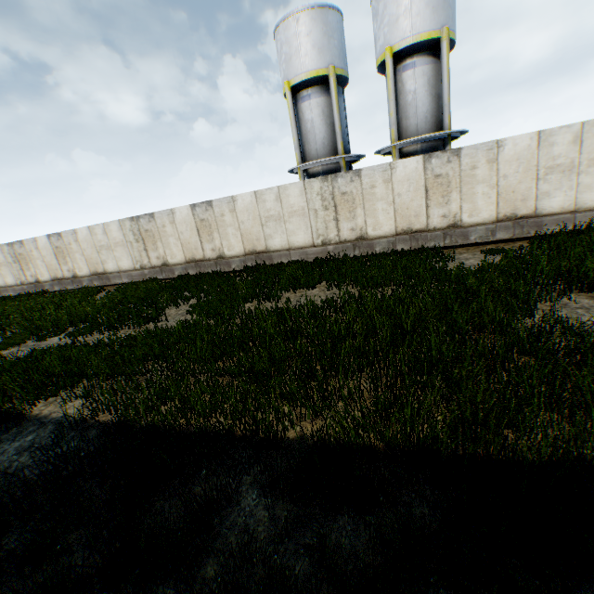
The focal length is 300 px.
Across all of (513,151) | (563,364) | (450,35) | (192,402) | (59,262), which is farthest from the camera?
(59,262)

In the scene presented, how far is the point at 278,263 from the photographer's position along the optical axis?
14312 millimetres

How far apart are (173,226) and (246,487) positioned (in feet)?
50.0

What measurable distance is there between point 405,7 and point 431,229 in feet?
38.3

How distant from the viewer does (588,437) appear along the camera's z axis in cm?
298

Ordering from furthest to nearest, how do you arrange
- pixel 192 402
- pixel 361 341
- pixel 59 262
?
pixel 59 262, pixel 361 341, pixel 192 402

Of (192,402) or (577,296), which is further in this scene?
(577,296)

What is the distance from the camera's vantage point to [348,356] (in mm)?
4590

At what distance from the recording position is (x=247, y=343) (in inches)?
243

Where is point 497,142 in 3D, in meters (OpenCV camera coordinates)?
(7.25, -5.58, 10.72)

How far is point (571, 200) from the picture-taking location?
10.6 meters

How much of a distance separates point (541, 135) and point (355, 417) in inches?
494

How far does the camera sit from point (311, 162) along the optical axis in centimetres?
1767

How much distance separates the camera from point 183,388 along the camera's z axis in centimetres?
486

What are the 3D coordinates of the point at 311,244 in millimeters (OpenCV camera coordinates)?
(677, -2468, 13977)

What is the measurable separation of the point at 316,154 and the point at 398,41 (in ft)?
21.9

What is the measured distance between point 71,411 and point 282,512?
4553 mm

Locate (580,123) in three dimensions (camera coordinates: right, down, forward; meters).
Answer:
(9.47, -5.78, 9.92)

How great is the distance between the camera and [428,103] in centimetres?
1598

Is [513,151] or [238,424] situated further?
[513,151]

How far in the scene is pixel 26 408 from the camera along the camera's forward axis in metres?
5.36

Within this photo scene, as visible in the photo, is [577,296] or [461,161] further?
[461,161]

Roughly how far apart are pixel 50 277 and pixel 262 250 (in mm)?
15794
